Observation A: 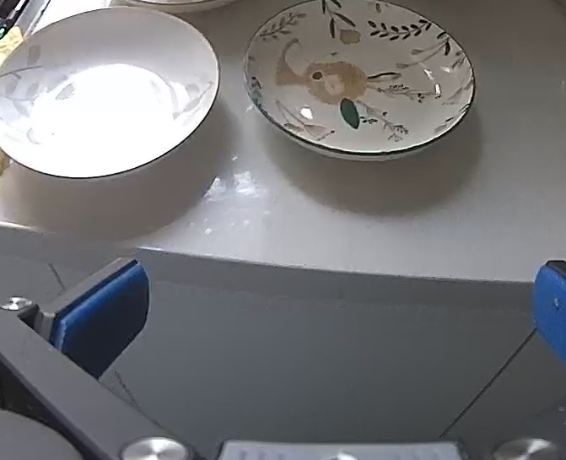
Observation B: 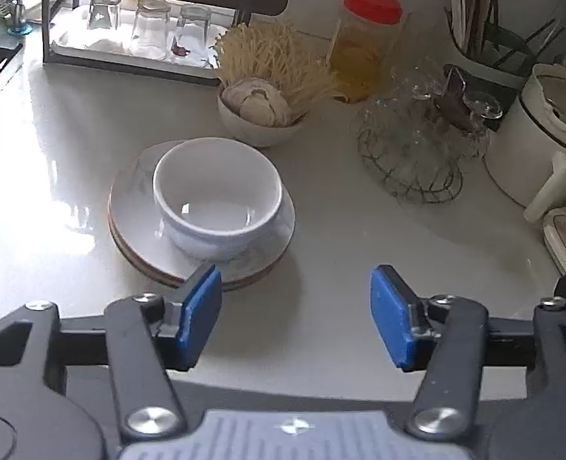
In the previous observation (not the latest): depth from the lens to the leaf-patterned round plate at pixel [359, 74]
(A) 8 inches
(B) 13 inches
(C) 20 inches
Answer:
C
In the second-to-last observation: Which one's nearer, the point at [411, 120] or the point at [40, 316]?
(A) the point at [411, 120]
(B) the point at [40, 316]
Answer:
B
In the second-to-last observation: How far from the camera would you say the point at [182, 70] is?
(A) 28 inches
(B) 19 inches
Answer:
B
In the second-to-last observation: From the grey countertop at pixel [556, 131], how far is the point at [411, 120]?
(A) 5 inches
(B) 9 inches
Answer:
A
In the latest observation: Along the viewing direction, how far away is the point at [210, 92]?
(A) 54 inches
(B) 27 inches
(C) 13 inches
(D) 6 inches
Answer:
B
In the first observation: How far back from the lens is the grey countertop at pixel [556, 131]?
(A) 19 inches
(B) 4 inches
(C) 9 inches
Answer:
A
